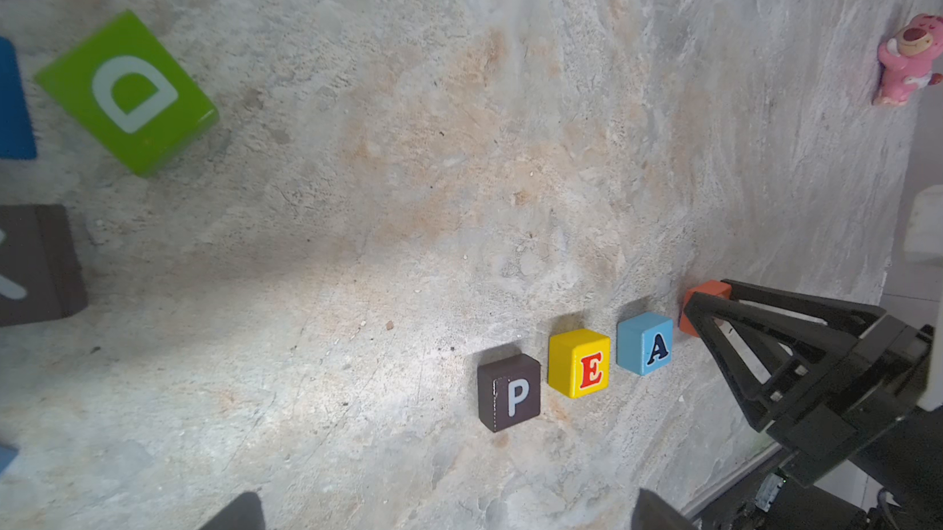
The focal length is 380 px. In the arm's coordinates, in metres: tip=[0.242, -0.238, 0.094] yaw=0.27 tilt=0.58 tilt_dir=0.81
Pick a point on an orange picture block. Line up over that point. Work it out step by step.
Orange picture block: at (719, 289)
Spot straight below the gripper: (358, 377)
Gap right in the image ≈ 0.252 m
Gap up in the image ≈ 0.017 m
Image right, in the arm's axes = (cos(yaw), sin(yaw)) = (cos(0.27), sin(0.27)) = (0.964, 0.267)
Image up, in the arm's axes = (-sin(yaw), cos(yaw)) = (-0.267, 0.964)
Move = gap right × image right + gap up × image up = 0.252 × (0.964, 0.267) + 0.017 × (-0.267, 0.964) = (0.238, 0.084) m
Goal = tip + move = (0.242, -0.238) + (0.238, 0.084) = (0.480, -0.154) m
Distance to move = √(0.238² + 0.084²) = 0.252 m
Lined up before the move (within 0.02 m)? 0.252 ≥ 0.02, so no
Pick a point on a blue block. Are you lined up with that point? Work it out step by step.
Blue block: at (643, 338)
Spot straight below the gripper: (358, 377)
Gap right in the image ≈ 0.167 m
Gap up in the image ≈ -0.004 m
Image right, in the arm's axes = (cos(yaw), sin(yaw)) = (cos(0.27), sin(0.27)) = (0.964, 0.267)
Image up, in the arm's axes = (-sin(yaw), cos(yaw)) = (-0.267, 0.964)
Move = gap right × image right + gap up × image up = 0.167 × (0.964, 0.267) + (-0.004) × (-0.267, 0.964) = (0.162, 0.041) m
Goal = tip + move = (0.242, -0.238) + (0.162, 0.041) = (0.404, -0.197) m
Distance to move = √(0.162² + 0.041²) = 0.167 m
Lined up (within 0.02 m)? 0.167 ≥ 0.02, so no
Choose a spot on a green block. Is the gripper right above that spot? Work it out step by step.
Green block: at (118, 81)
Spot straight below the gripper: (358, 377)
Gap right in the image ≈ -0.065 m
Gap up in the image ≈ 0.099 m
Image right, in the arm's axes = (cos(yaw), sin(yaw)) = (cos(0.27), sin(0.27)) = (0.964, 0.267)
Image up, in the arm's axes = (-sin(yaw), cos(yaw)) = (-0.267, 0.964)
Move = gap right × image right + gap up × image up = -0.065 × (0.964, 0.267) + 0.099 × (-0.267, 0.964) = (-0.089, 0.078) m
Goal = tip + move = (0.242, -0.238) + (-0.089, 0.078) = (0.153, -0.160) m
Distance to move = √((-0.089)² + 0.078²) = 0.118 m
Lined up (within 0.02 m)? 0.118 ≥ 0.02, so no
